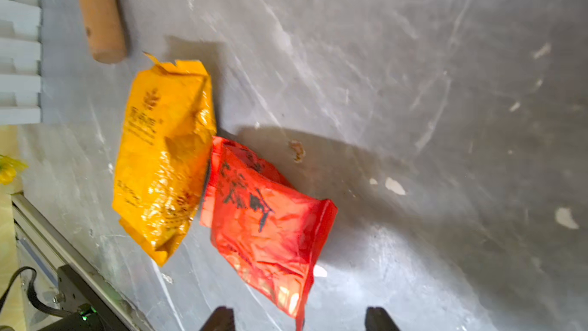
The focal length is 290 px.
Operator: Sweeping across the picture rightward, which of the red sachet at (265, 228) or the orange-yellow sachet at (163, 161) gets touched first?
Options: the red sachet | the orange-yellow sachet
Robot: the orange-yellow sachet
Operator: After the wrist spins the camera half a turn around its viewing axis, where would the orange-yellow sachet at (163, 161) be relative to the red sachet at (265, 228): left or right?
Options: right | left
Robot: right
